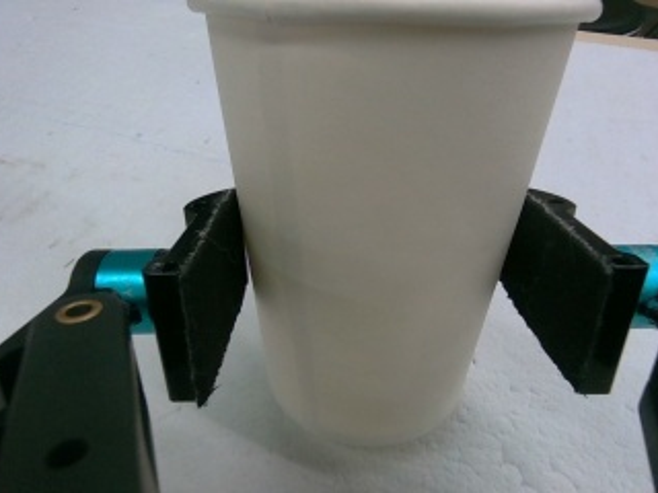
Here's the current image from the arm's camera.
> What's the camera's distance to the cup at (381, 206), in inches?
2.8in
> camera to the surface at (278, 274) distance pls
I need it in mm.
88mm
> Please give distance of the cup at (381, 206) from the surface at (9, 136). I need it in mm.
249mm
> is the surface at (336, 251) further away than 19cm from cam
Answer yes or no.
no
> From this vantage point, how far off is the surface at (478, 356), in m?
0.134m
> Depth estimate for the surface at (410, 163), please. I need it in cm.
6.7cm
